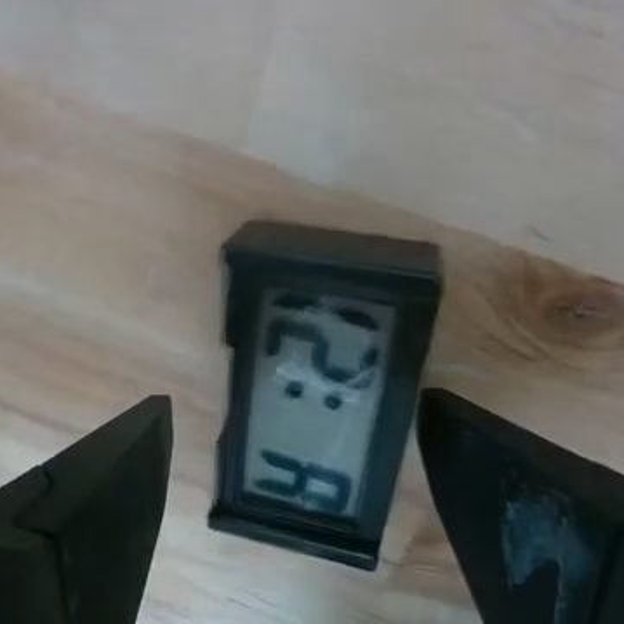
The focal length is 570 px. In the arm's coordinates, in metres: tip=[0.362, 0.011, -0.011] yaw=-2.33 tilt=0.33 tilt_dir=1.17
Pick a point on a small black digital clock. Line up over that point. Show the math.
Small black digital clock: at (336, 292)
Where the gripper would land: (304, 414)
Error right in the image ≈ 0.006 m
Error up in the image ≈ 0.030 m
Image right, in the arm's axes = (cos(yaw), sin(yaw)) = (cos(-2.33), sin(-2.33)) = (-0.688, -0.725)
Image up, in the arm's axes = (-sin(yaw), cos(yaw)) = (0.725, -0.688)
Move = error right · image right + error up · image up = 0.006 · (-0.688, -0.725) + 0.030 · (0.725, -0.688) = (0.018, -0.025) m
Goal = tip + move = (0.362, 0.011) + (0.018, -0.025) = (0.380, -0.014) m
Length of the move = √(0.018² + (-0.025)²) = 0.031 m
Lined up before moving (within 0.02 m)? 0.031 ≥ 0.02, so no
